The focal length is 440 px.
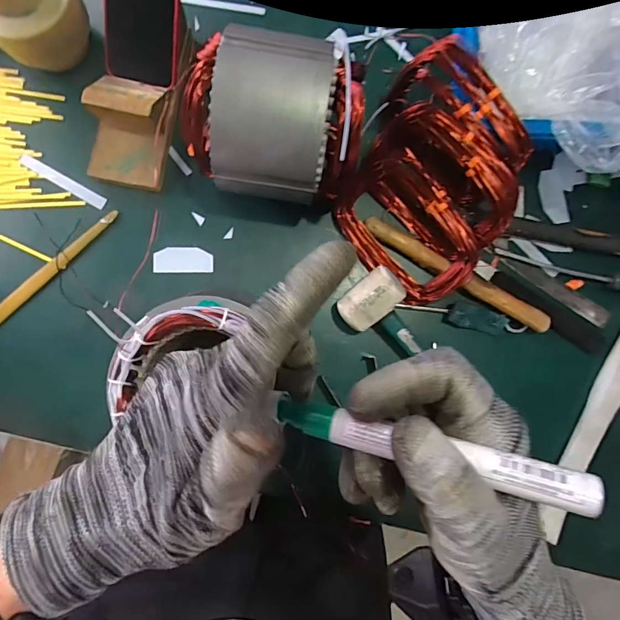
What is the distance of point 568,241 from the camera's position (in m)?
0.54

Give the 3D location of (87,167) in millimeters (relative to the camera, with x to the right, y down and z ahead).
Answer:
(-262, -168, 513)

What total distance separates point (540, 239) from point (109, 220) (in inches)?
20.63

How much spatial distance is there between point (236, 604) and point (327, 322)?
305 mm

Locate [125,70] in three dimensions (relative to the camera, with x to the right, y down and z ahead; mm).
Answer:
(-269, -349, 636)

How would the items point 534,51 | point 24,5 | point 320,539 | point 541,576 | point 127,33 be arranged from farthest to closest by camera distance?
point 127,33 > point 534,51 > point 24,5 > point 320,539 > point 541,576

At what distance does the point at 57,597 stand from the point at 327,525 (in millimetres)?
274

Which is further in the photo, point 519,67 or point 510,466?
point 519,67

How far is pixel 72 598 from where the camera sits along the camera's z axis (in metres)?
0.17

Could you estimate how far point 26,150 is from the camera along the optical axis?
1.698ft

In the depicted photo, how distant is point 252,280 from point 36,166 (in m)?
0.28

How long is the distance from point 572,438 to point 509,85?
0.43 metres

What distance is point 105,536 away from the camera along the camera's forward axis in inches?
6.54

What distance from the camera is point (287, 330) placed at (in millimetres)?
166

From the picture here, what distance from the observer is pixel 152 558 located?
0.17 meters

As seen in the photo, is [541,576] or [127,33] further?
[127,33]

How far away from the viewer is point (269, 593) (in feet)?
1.16

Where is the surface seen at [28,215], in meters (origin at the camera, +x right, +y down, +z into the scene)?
(-0.333, -0.112, 0.516)

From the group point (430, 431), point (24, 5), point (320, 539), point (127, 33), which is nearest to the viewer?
point (430, 431)

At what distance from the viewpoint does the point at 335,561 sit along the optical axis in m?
0.39

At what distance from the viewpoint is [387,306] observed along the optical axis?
48.7 cm

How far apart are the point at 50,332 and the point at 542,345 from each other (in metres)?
0.60

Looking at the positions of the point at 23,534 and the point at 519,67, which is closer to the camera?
the point at 23,534
